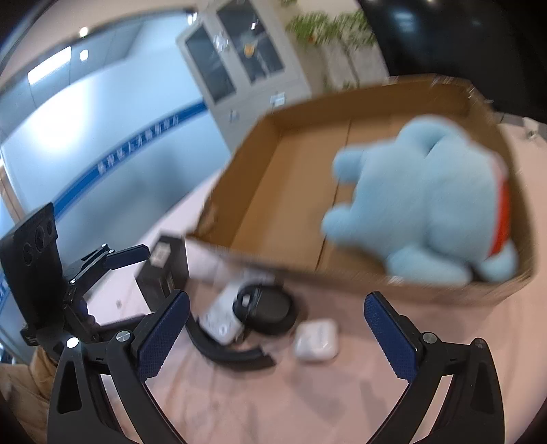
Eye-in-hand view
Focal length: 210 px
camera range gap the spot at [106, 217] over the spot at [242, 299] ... 0.851 m
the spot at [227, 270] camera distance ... 0.324 m
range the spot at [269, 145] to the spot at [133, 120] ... 1.130 m
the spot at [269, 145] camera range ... 0.401 m
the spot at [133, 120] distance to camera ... 0.943 m
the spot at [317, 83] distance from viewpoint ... 0.901 m
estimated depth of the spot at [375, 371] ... 0.138 m
